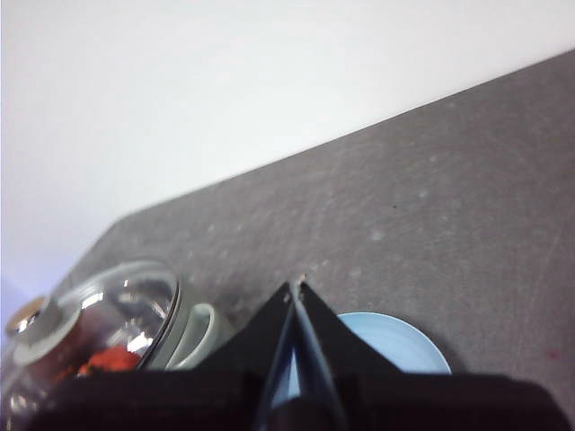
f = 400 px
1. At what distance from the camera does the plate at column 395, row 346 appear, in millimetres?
approximately 372 mm
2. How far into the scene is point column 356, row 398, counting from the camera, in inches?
approximately 2.4 in
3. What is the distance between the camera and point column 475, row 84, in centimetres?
approximately 70.3 cm
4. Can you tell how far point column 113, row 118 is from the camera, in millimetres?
approximately 891 mm
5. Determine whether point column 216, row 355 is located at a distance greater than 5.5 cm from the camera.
yes
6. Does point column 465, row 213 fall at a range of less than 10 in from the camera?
no
